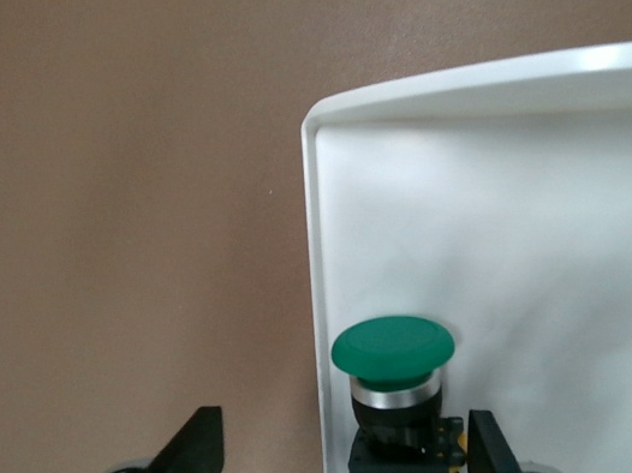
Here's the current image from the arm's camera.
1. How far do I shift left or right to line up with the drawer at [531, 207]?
Centering the tool tip on the drawer at [531, 207] calls for a sideways translation of 61 mm right.
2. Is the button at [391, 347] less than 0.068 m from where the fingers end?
Yes
